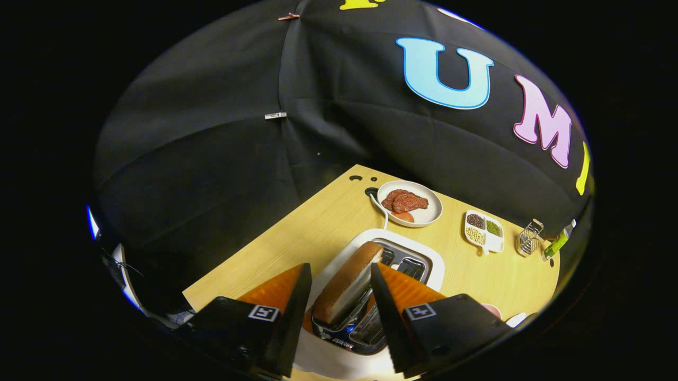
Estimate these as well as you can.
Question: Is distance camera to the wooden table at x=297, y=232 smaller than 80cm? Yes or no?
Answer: Yes.

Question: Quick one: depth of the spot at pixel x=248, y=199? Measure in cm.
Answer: 63.7cm.

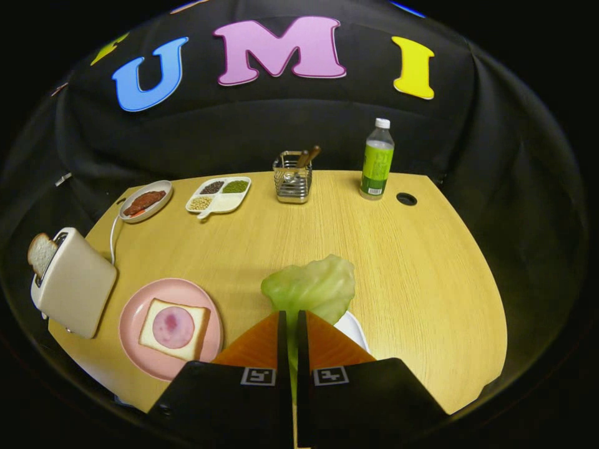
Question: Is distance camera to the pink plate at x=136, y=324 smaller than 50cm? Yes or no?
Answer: Yes.

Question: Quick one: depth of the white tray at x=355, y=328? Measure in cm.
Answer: 23.2cm.

